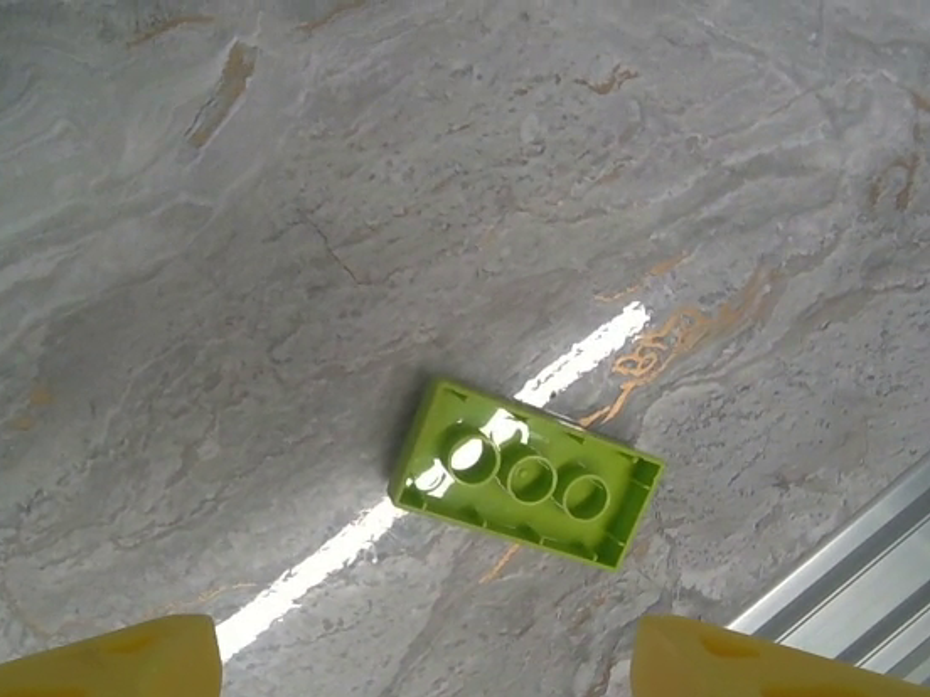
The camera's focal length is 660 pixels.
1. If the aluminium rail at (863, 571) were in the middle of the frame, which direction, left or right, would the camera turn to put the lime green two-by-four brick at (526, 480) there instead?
left
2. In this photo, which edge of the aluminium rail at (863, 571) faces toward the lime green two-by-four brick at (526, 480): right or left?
left
